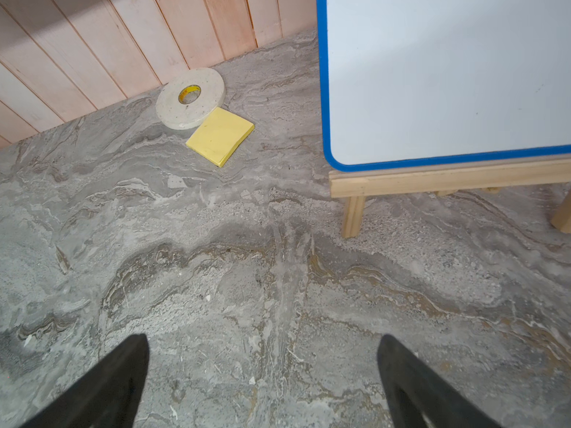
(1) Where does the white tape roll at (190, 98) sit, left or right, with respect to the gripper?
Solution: left
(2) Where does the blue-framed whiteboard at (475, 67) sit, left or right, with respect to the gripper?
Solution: right
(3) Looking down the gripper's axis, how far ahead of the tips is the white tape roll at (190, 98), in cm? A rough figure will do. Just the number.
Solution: 40
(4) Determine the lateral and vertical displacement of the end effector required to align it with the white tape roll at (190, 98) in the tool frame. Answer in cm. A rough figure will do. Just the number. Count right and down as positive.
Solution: (-13, -5)
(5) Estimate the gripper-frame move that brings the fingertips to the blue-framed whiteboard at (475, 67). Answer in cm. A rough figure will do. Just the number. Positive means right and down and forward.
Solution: (13, -9, 10)
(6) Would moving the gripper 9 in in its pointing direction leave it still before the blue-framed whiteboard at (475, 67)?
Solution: No.
